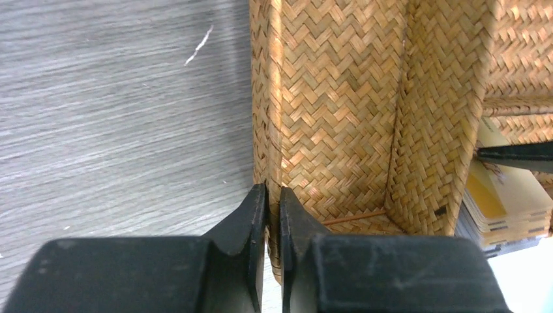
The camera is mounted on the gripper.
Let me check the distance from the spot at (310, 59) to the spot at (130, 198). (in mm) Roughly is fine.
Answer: 133
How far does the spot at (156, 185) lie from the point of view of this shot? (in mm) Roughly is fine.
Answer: 166
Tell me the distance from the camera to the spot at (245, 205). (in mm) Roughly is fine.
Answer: 112
